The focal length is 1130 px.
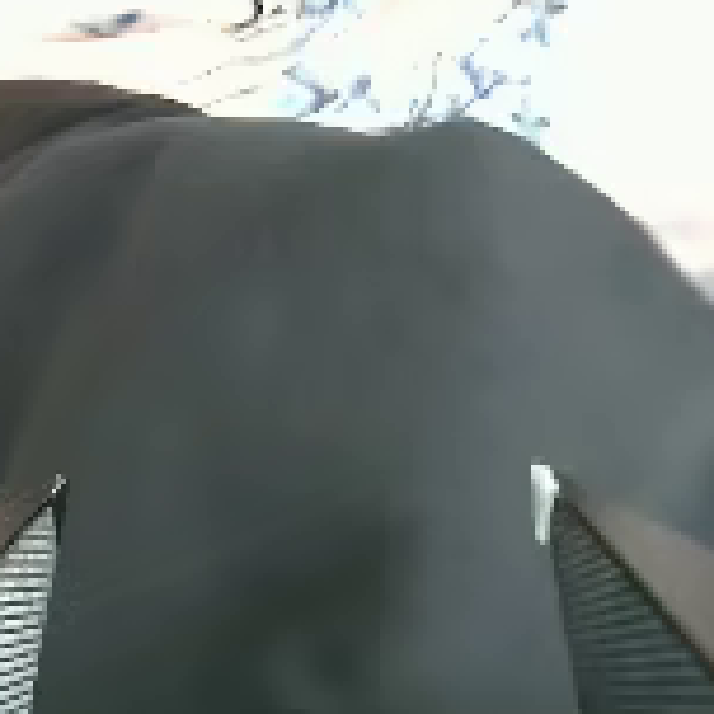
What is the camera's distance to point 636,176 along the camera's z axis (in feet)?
1.163

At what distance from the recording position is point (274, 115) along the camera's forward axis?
12.41 inches

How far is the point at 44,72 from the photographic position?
0.296 m

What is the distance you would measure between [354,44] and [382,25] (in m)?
0.010

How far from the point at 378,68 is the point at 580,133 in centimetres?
6.7

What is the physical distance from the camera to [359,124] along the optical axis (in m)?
0.323

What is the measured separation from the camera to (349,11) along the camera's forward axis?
316 millimetres

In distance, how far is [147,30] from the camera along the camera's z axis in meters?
0.302

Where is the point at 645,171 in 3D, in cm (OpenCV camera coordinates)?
(8.9, -5.7, 35.5)

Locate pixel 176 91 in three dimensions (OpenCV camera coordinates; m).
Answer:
(-0.050, -0.073, 0.307)

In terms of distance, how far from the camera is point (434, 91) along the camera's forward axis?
33.0 cm

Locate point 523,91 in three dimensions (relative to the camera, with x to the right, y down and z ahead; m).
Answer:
(0.049, -0.079, 0.339)

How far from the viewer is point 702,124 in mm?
361

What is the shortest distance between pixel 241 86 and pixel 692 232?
151 millimetres

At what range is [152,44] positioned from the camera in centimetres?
30.4
